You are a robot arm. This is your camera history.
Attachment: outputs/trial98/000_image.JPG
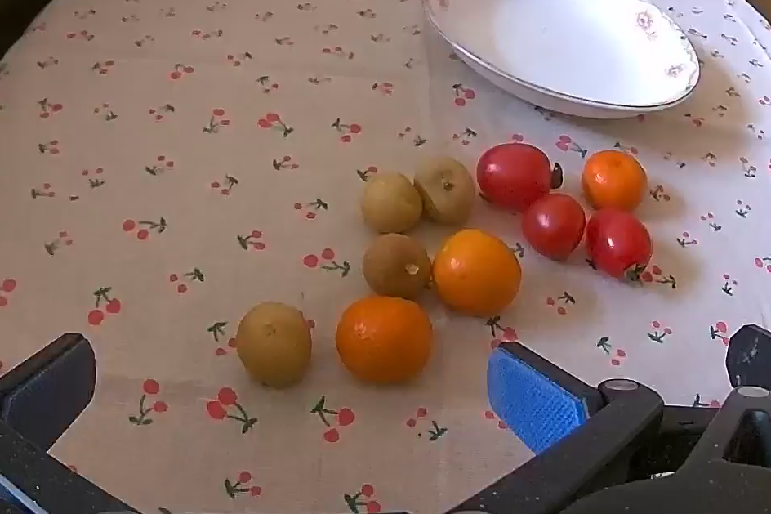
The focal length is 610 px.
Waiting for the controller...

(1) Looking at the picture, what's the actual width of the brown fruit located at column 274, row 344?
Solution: Around 1.1 in.
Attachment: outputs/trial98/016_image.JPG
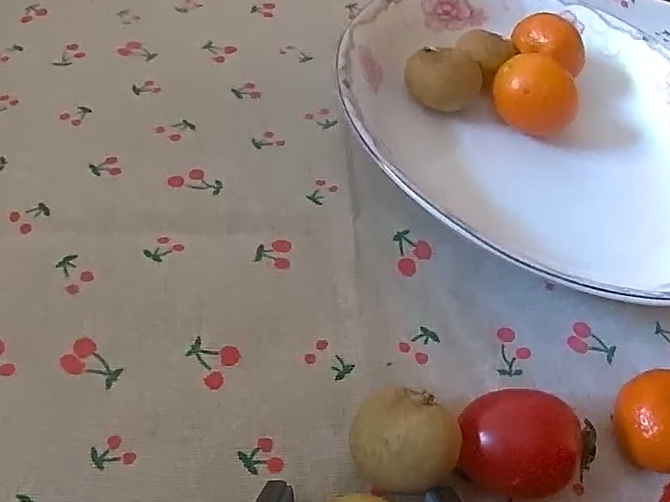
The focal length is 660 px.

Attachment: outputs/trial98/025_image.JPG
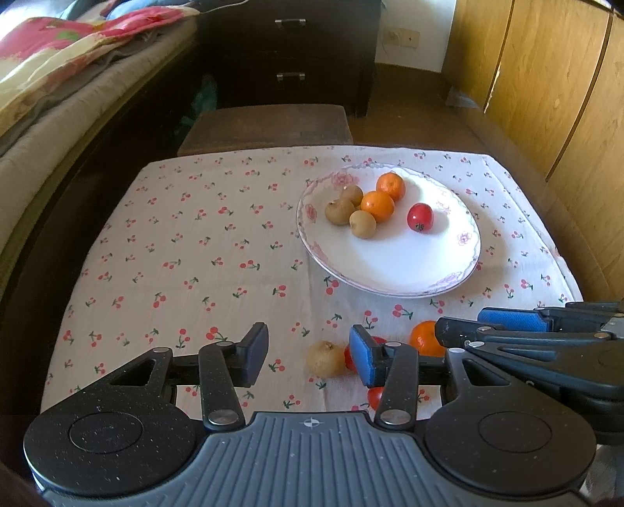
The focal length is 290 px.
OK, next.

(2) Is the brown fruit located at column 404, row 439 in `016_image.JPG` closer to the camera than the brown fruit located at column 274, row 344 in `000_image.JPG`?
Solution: Yes.
